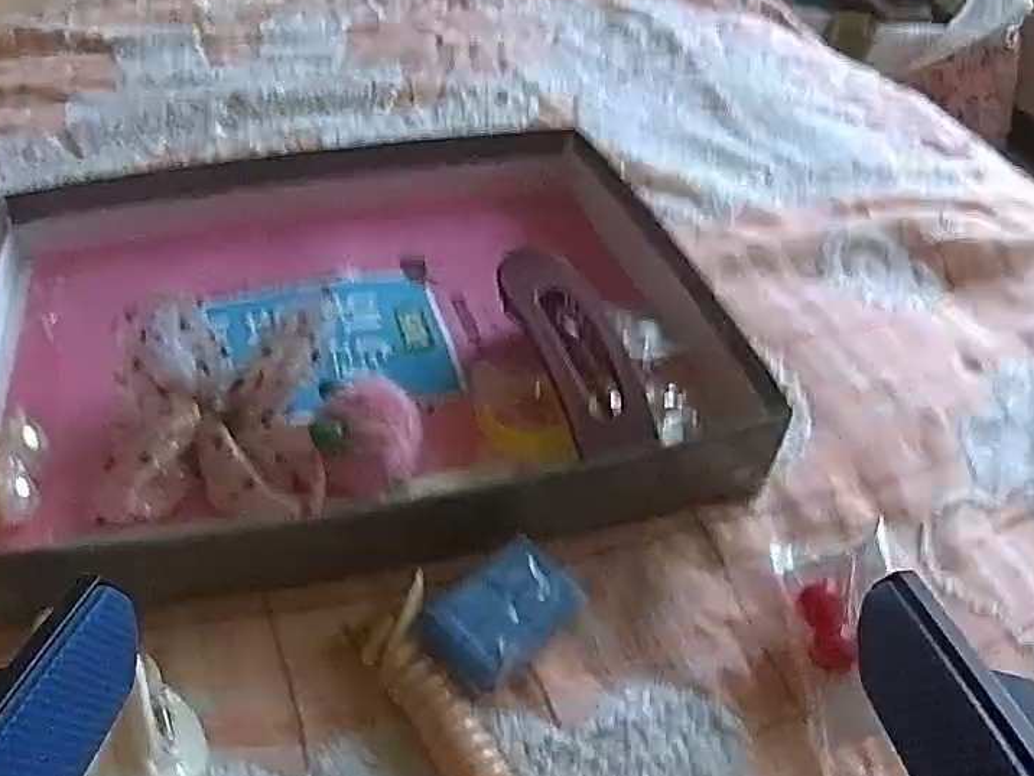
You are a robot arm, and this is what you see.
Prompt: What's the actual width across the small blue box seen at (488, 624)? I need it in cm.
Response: Best guess: 3.1 cm.

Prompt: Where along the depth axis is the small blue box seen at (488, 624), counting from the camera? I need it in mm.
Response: About 253 mm.

